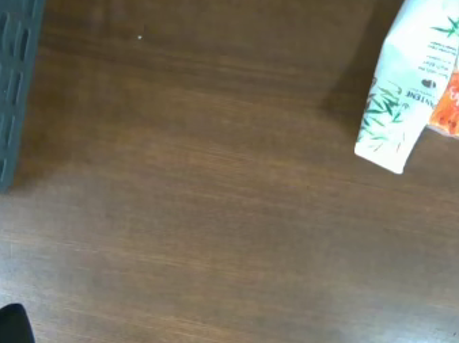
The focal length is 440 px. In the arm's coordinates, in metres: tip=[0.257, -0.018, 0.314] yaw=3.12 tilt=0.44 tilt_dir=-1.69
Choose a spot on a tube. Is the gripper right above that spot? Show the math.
Tube: at (423, 39)
Spot straight below the gripper: (237, 199)
Gap right in the picture ≈ 0.158 m
Gap up in the picture ≈ 0.143 m
Picture right, in the arm's axes = (cos(yaw), sin(yaw)) = (cos(3.12), sin(3.12)) = (-1.000, 0.022)
Picture up, in the arm's axes = (-sin(yaw), cos(yaw)) = (-0.022, -1.000)
Move = gap right × picture right + gap up × picture up = 0.158 × (-1.000, 0.022) + 0.143 × (-0.022, -1.000) = (-0.161, -0.140) m
New position = tip + move = (0.257, -0.018) + (-0.161, -0.140) = (0.096, -0.158) m
Length of the move = √((-0.161)² + (-0.140)²) = 0.213 m
Lined up (within 0.02 m)? 0.213 ≥ 0.02, so no
